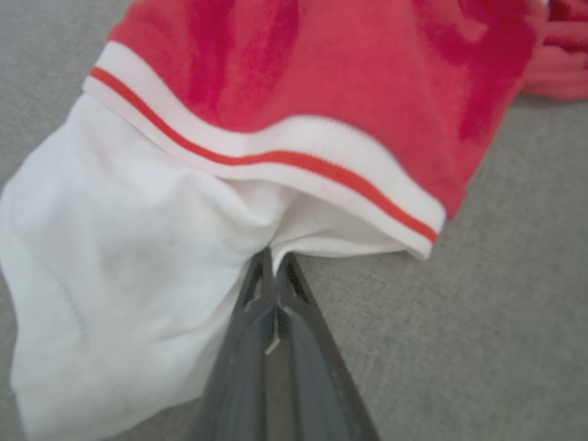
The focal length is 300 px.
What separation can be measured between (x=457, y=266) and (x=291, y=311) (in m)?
0.061

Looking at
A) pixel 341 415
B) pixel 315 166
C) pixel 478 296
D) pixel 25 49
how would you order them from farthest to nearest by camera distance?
pixel 25 49 → pixel 478 296 → pixel 315 166 → pixel 341 415

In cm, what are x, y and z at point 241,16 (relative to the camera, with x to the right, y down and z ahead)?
(-1.7, -6.7, 10.0)

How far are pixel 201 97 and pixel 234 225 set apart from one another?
0.046 metres

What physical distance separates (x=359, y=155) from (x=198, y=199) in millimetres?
45

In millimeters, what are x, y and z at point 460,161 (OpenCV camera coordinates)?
(53, -19, 98)

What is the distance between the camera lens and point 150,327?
0.268ft

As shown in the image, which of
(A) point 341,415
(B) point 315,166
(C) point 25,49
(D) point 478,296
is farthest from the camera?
(C) point 25,49

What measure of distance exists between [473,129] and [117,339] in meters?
0.124

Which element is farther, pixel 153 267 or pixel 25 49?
pixel 25 49

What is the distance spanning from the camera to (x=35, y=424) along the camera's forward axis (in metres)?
0.077

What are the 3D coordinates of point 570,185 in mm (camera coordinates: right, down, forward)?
(104, -13, 115)

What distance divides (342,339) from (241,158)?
0.063 meters

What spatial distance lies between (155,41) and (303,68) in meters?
0.049

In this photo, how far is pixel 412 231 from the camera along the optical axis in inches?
3.38

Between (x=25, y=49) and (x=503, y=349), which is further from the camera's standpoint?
(x=25, y=49)

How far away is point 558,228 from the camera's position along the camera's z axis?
0.109 m

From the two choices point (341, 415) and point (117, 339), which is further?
point (117, 339)

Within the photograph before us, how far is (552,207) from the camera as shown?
4.39 inches

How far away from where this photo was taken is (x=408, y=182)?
0.086 metres

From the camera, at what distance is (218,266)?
86 mm

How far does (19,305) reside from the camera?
8.3 centimetres

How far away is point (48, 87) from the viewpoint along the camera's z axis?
0.124 m
